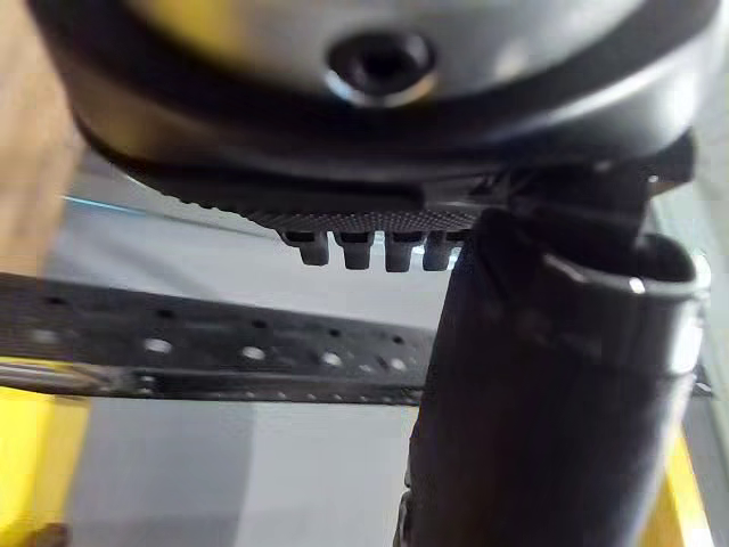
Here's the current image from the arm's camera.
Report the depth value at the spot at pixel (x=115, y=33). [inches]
1.6 inches
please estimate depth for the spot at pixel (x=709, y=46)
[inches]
1.7 inches
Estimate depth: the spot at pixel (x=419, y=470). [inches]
3.1 inches
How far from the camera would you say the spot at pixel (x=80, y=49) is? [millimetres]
43 millimetres
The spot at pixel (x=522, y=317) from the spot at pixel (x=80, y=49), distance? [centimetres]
7.2 centimetres
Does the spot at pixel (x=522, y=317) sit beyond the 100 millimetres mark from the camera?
No
